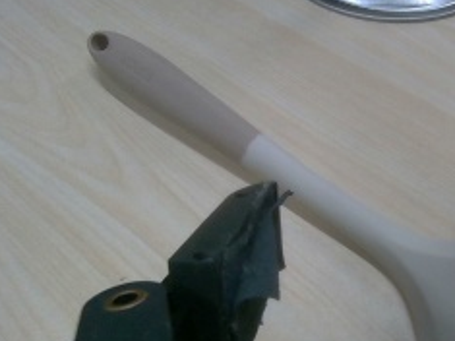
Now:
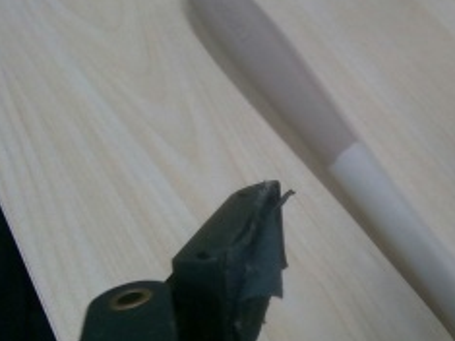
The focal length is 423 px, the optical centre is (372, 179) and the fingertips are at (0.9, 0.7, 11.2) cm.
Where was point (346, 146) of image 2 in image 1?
[251, 139]
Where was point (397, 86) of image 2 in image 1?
[293, 94]
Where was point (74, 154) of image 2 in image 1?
[2, 202]
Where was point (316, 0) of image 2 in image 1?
[212, 47]
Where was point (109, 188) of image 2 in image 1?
[41, 223]
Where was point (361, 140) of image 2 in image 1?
[268, 137]
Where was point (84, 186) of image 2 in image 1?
[15, 226]
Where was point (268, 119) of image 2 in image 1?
[184, 140]
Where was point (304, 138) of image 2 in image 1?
[219, 147]
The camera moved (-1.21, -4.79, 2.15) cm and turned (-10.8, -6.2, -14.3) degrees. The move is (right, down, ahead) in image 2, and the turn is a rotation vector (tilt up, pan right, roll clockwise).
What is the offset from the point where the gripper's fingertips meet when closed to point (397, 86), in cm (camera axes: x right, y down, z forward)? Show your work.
Same point in image 1: (293, 94)
Lens distortion: small
With the camera's turn undone = (293, 94) rotated by (10.8, 6.2, 14.3) degrees = (371, -3)
Parallax in y = -3 − 86 = -89 px
Pixels from centre = -3 − 179 = -182 px
Depth = (focal length × move down − pixels from centre × move ahead) ÷ parallax = (423 × (-4.79) − (-182) × 2.15) ÷ (-89) = (-2026.17 − (-391.3)) ÷ (-89) = -1634.87 ÷ (-89) = 18.4 cm
Right of the camera = (x − centre x) × depth ÷ focal length = (397 − 372) × 18.4 ÷ 423 = 1.1 cm
Down from the camera = (y − centre y) × depth ÷ focal length = (86 − 179) × 18.4 ÷ 423 = -4.0 cm
Offset = (right, down, depth) − fingertips = (1.1, -4.0, 18.4) − (0.9, 0.7, 11.2) = (0.2, -4.7, 7.2) cm
If I closed now, would that point be between the fingertips? no
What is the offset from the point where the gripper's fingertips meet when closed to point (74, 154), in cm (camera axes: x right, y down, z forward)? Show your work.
Same point in image 1: (2, 202)
Lens distortion: small
With the camera's turn undone = (2, 202) rotated by (10.8, 6.2, 14.3) degrees = (82, 42)
Parallax in y = 42 − 154 = -112 px
Pixels from centre = 42 − 179 = -137 px
Depth = (focal length × move down − pixels from centre × move ahead) ÷ parallax = (423 × (-4.79) − (-137) × 2.15) ÷ (-112) = (-2026.17 − (-294.55)) ÷ (-112) = -1731.62 ÷ (-112) = 15.5 cm
Right of the camera ≈ -11.1 cm
Down from the camera ≈ -1.0 cm
Offset = (right, down, depth) − fingertips = (-11.1, -1.0, 15.5) − (0.9, 0.7, 11.2) = (-12.0, -1.7, 4.3) cm
If I closed now, would that point be between the fingertips? no
